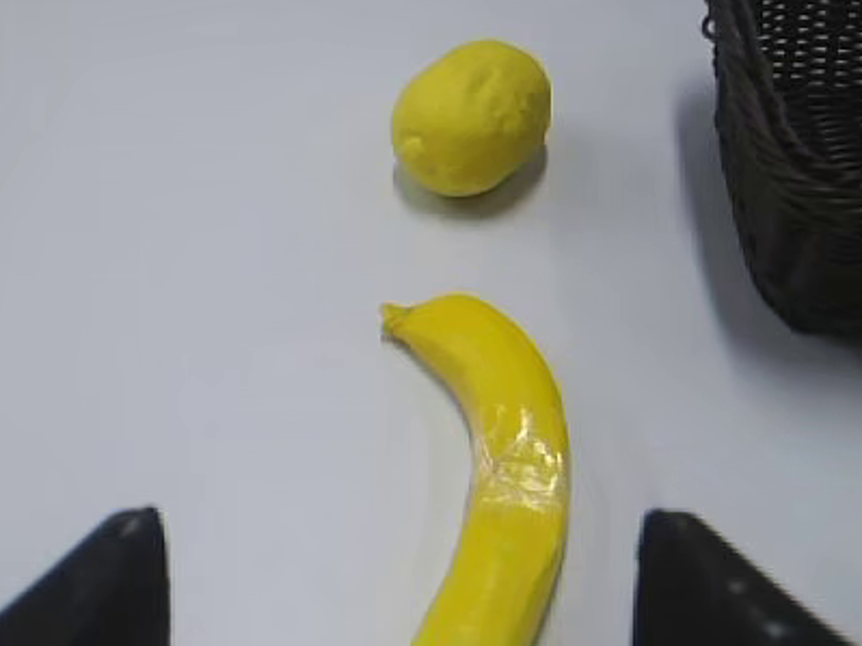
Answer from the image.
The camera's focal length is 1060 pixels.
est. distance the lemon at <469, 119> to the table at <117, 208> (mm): 161
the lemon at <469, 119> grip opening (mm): 74
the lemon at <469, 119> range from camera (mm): 439
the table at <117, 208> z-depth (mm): 474
